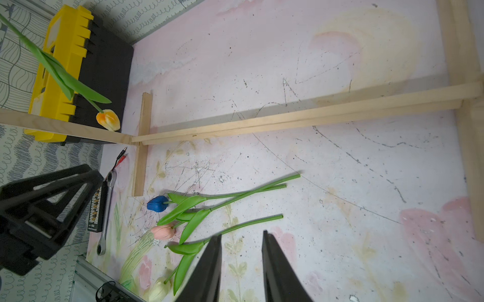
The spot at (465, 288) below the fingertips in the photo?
Yes.
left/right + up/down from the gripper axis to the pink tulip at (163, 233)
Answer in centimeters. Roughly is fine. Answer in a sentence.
It's 16 cm left and 22 cm down in the gripper's frame.
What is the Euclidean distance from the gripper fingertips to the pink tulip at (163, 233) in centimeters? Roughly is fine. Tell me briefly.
Something like 33 cm.
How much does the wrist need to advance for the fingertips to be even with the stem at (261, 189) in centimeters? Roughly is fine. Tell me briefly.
Roughly 17 cm.
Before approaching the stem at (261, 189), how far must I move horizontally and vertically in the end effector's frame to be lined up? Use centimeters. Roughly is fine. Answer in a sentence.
To line the gripper up with the stem at (261, 189) in its own frame, it should move 3 cm right and 10 cm down.
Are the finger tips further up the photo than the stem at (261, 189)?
No.
